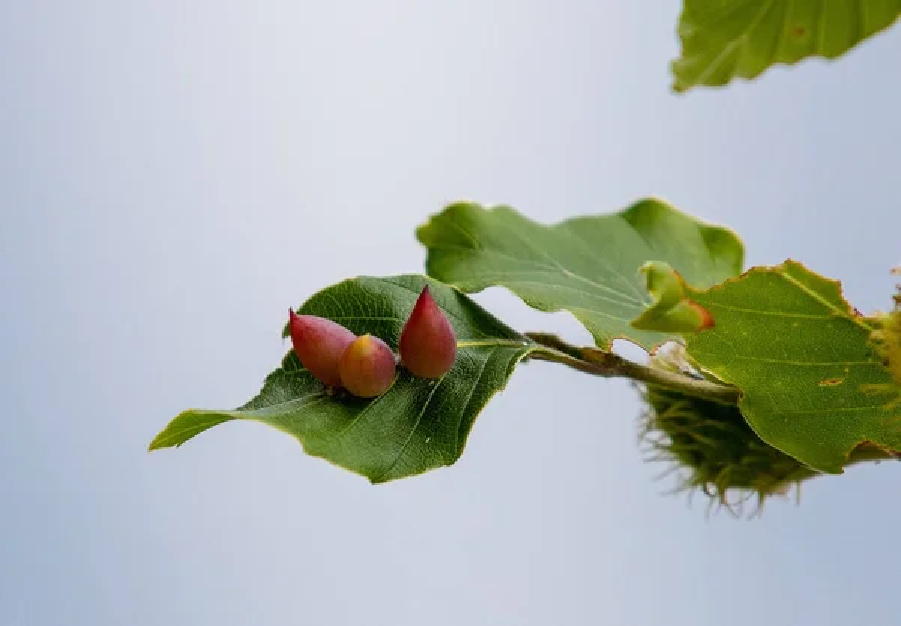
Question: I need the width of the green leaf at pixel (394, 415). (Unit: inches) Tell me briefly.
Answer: The green leaf at pixel (394, 415) is roughly 0.8 in across.

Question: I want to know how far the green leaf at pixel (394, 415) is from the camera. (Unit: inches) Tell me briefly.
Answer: The green leaf at pixel (394, 415) is at a depth of 6.1 in.

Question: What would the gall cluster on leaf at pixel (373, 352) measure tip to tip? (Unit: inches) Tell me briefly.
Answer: The longest visible dimension of the gall cluster on leaf at pixel (373, 352) is 0.6 in.

